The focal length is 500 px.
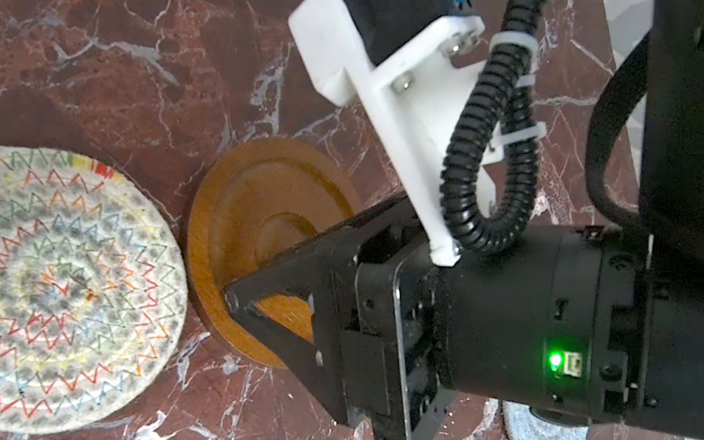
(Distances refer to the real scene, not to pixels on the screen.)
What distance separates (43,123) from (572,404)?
21.8 cm

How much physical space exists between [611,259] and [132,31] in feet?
0.70

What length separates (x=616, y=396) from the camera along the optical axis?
14.3cm

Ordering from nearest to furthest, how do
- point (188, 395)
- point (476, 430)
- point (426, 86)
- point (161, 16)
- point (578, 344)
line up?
point (578, 344), point (426, 86), point (188, 395), point (161, 16), point (476, 430)

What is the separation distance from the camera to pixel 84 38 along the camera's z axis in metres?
0.22

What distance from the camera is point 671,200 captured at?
0.384 ft

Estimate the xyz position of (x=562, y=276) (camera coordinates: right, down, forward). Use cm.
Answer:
(6.0, 1.6, 14.8)

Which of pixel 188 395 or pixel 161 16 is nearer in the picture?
pixel 188 395

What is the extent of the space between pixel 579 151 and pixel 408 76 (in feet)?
1.16

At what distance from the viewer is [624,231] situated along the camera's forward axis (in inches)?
6.09

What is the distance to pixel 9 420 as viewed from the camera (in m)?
0.17

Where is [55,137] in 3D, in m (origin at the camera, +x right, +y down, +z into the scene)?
(-0.122, -0.031, 0.204)

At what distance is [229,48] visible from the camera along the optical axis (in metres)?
0.26

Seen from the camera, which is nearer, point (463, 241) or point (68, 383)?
point (463, 241)

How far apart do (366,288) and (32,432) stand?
0.453ft

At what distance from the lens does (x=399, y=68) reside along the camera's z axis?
0.15 m

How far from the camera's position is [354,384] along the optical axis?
0.16 metres

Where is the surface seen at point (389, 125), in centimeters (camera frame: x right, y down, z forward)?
(1.1, -2.5, 15.8)

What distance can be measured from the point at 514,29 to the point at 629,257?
6.6 centimetres

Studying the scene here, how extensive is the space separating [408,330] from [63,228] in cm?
14.2

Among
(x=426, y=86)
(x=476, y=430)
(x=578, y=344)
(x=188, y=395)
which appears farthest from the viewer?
(x=476, y=430)

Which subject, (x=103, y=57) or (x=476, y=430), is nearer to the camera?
(x=103, y=57)

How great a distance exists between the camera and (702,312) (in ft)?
0.42
